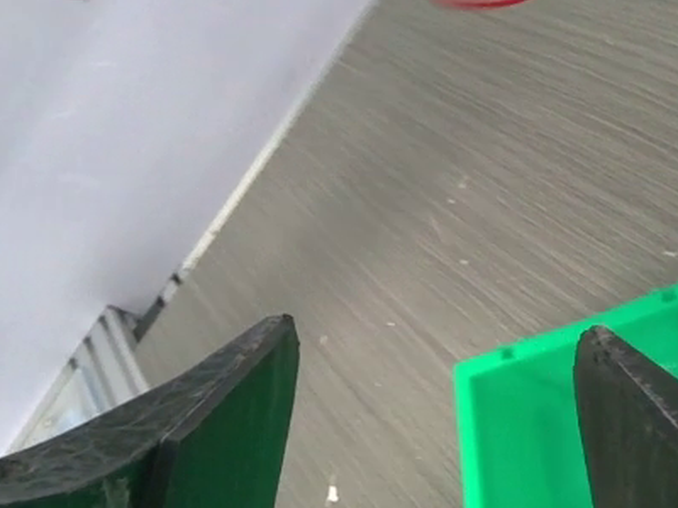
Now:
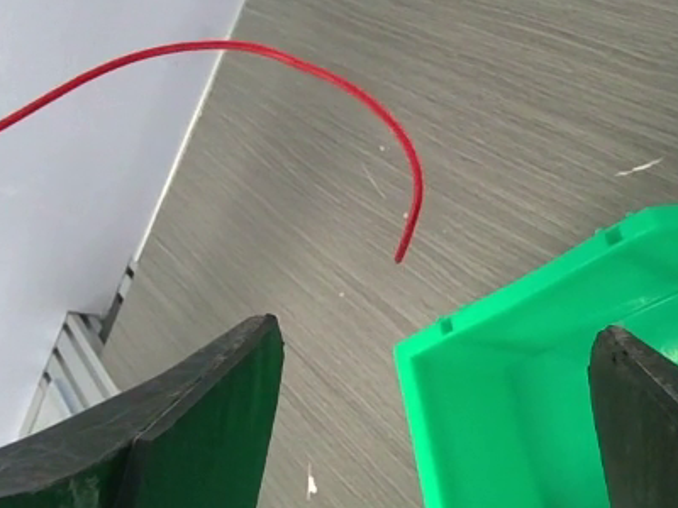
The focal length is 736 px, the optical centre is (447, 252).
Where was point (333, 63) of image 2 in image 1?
[414, 121]
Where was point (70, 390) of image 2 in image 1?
[97, 380]
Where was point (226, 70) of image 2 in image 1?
[310, 112]
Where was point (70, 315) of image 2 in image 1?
[109, 309]
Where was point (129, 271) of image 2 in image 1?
[176, 278]
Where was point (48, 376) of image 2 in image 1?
[75, 363]
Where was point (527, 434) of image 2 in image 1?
[553, 469]
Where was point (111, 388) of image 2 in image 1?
[140, 385]
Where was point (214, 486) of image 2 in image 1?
on the gripper
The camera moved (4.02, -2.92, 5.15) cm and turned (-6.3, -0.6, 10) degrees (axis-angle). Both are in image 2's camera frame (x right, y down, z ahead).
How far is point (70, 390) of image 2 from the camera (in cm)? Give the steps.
Match in image 1: (97, 380)
Lens distortion: small
Corrected for the turn = (97, 380) rotated by (6.3, 0.6, -10) degrees = (132, 354)
Disparity in x = 132 - 70 = 62 px
Pixels from centre = 132 - 447 = -315 px
Depth = (focal length × move right - pixels from centre × move ahead) / disparity = (736 × 4.02 - (-315) × 5.15) / 62 = (2958.72 - (-1622.25)) / 62 = 4580.97 / 62 = 73.9 cm
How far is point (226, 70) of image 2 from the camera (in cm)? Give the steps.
Match in image 1: (310, 112)
Lens distortion: small
Corrected for the turn = (310, 112) rotated by (6.3, 0.6, -10) degrees = (285, 53)
Disparity in x = 285 - 226 = 59 px
Pixels from centre = 285 - 447 = -162 px
Depth = (focal length × move right - pixels from centre × move ahead) / disparity = (736 × 4.02 - (-162) × 5.15) / 59 = (2958.72 - (-834.3)) / 59 = 3793.02 / 59 = 64.3 cm
